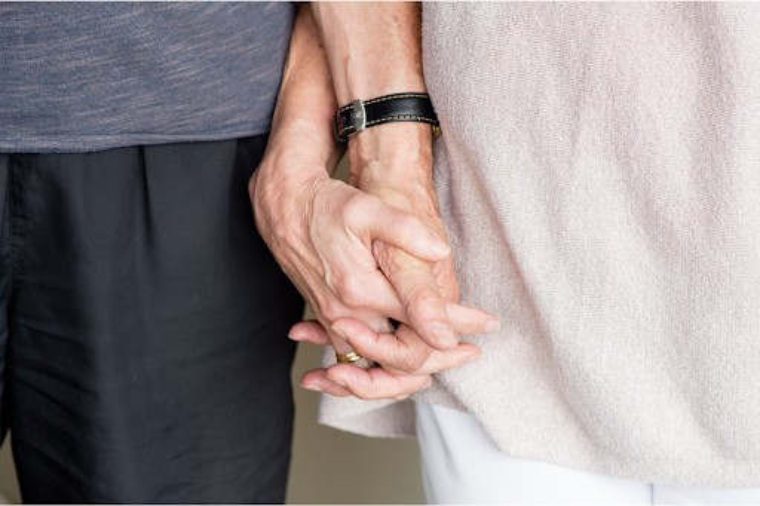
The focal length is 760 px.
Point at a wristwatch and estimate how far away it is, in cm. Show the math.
Position in the image: (385, 113)
Edges: (334, 122), (432, 107)
Size in pixels = sqrt((432 - 334)^2 + (122 - 107)^2) = 99 px
True size ≈ 6.6 cm
Distance from the camera = focal length * true size / size in pixels = 760 * 6.6 / 99 = 50.7 cm
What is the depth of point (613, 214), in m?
0.442
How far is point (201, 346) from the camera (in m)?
0.577
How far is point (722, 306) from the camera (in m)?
0.420
